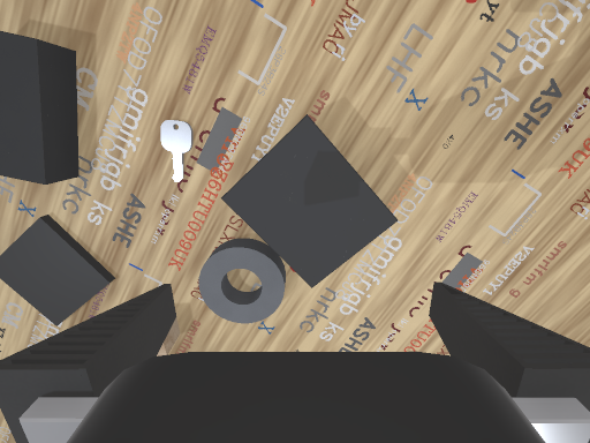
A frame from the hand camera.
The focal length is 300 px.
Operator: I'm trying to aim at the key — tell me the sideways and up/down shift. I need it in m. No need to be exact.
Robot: Slide 0.09 metres to the left and 0.05 metres up.
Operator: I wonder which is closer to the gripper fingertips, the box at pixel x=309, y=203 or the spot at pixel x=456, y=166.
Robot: It's the box at pixel x=309, y=203 that's closer.
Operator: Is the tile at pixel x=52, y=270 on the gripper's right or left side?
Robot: That's left.
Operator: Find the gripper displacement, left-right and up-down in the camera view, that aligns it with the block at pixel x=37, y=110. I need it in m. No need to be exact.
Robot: You'd go 0.16 metres to the left and 0.07 metres up.
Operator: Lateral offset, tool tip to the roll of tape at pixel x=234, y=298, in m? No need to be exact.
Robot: Something like 0.05 metres to the left.
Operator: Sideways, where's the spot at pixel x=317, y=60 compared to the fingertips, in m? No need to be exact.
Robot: Close to 0.01 metres to the right.
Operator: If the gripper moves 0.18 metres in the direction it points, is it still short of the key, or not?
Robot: No.
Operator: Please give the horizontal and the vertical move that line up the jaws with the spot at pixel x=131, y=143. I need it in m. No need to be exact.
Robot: 0.12 metres to the left and 0.05 metres up, then it's aligned.
